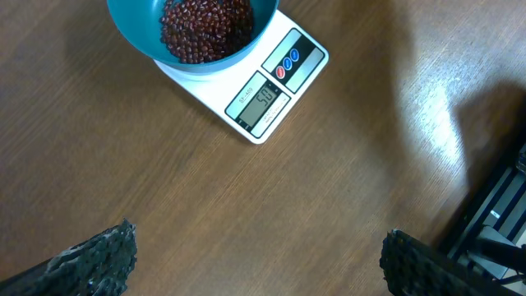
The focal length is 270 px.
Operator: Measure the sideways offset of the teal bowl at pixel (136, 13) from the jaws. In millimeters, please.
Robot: left by 136
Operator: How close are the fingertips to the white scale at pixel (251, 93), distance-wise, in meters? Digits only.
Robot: 0.256
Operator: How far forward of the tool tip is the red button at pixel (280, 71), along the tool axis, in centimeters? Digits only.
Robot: 27.2
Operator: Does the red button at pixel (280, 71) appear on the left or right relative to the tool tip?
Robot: right
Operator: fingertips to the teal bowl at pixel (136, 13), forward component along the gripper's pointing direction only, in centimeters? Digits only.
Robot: 24.6
